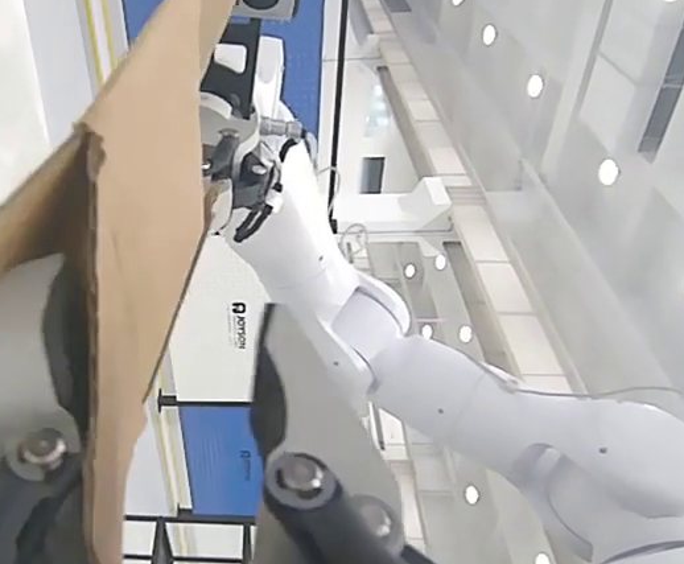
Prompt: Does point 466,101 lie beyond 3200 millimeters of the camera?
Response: yes

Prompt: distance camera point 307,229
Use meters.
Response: 0.529

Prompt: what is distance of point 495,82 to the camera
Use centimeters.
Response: 695.9

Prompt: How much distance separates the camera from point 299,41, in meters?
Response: 2.996

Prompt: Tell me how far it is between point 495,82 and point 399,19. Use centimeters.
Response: 141.5

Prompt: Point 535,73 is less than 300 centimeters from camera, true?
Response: no

